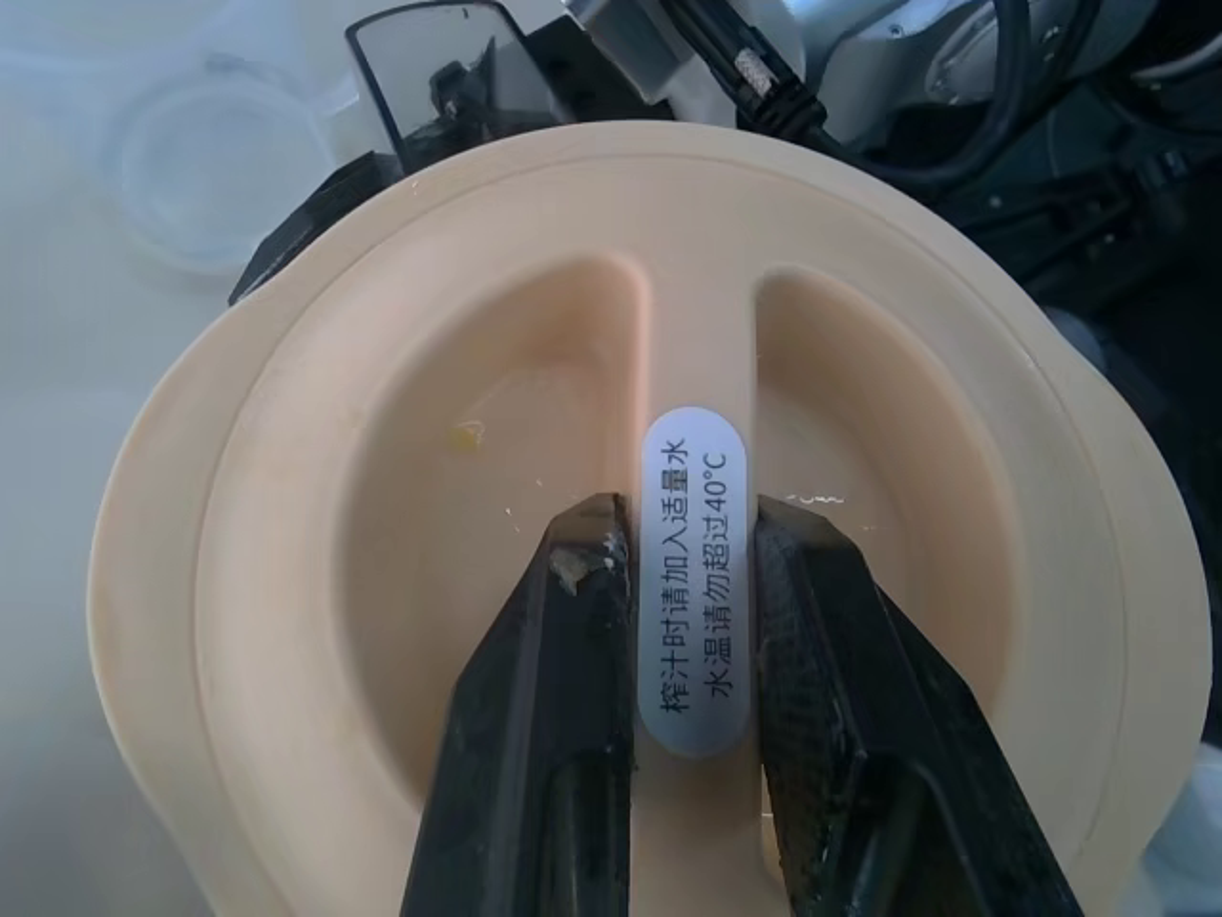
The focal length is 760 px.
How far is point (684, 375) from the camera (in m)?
0.10
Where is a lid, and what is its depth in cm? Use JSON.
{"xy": [340, 478], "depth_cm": 10.0}
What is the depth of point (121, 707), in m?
0.09
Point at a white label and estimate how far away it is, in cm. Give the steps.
Position in the image: (694, 639)
Endpoints: (695, 407), (695, 757)
Apparent size = 757 - 407 = 350 px
True size ≈ 4.3 cm
Depth = focal length × true size / apparent size = 760 × 4.3 / 350 = 9.3 cm
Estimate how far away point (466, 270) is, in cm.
11.1
